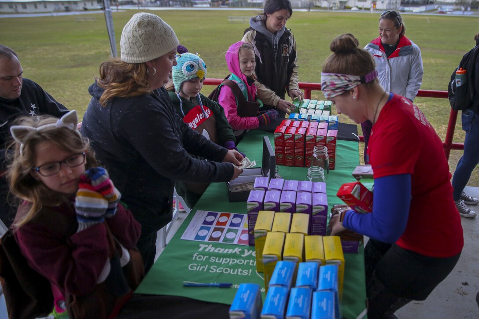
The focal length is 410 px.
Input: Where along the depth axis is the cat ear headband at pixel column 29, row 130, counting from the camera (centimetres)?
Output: 106.7 centimetres
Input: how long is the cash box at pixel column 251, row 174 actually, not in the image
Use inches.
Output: 10.2 inches
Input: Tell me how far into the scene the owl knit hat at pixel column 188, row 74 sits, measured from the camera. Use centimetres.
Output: 188.0 centimetres
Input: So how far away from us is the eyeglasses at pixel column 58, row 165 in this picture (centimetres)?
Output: 108.4 centimetres
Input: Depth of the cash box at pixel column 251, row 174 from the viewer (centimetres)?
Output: 163.2 centimetres
